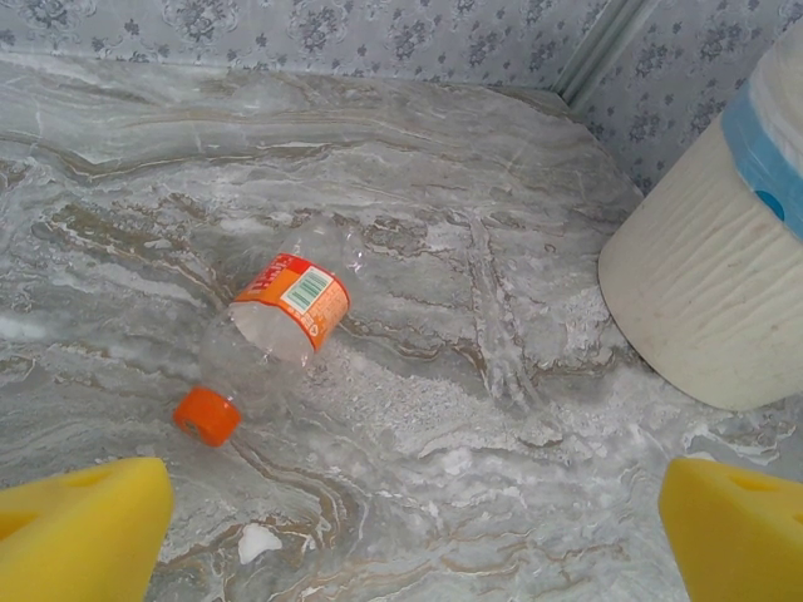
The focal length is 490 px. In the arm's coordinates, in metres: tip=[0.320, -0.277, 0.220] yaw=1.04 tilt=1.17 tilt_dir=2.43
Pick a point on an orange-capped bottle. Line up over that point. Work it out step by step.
Orange-capped bottle: pixel (282, 307)
Where the gripper would land: below the picture
Error right in the picture ≈ -0.022 m
Error up in the picture ≈ 0.139 m
Picture right, in the arm's axes = (cos(yaw), sin(yaw)) = (cos(1.04), sin(1.04)) = (0.506, 0.862)
Picture up, in the arm's axes = (-sin(yaw), cos(yaw)) = (-0.862, 0.506)
Move = error right * picture right + error up * picture up = -0.022 * (0.506, 0.862) + 0.139 * (-0.862, 0.506) = (-0.131, 0.051) m
Goal = tip + move = (0.320, -0.277) + (-0.131, 0.051) = (0.189, -0.226) m
Length of the move = sqrt((-0.131)^2 + 0.051^2) = 0.141 m
Lined up before moving (within 0.02 m)? 0.141 >= 0.02, so no
